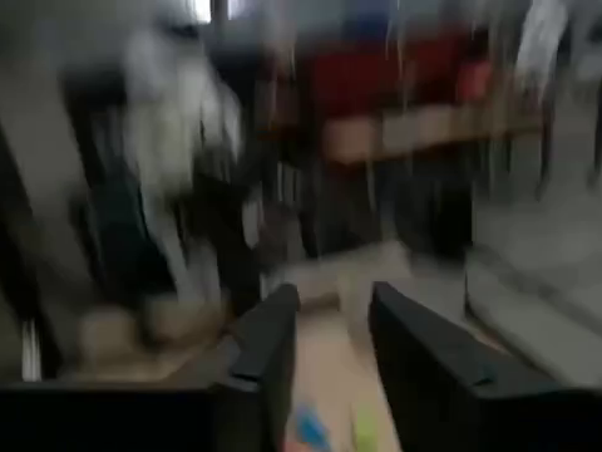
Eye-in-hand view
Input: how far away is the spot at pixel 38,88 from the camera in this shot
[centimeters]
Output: That's 275.9 centimeters.
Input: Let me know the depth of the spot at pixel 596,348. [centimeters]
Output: Maybe 169.9 centimeters.
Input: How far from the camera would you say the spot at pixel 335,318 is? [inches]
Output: Maybe 29.3 inches.
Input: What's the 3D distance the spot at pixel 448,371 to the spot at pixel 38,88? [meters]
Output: Around 3.398 meters, point to point.
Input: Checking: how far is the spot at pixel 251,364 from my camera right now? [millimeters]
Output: Depth: 63 millimeters.
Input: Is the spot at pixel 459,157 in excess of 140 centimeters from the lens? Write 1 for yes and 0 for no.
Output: 1
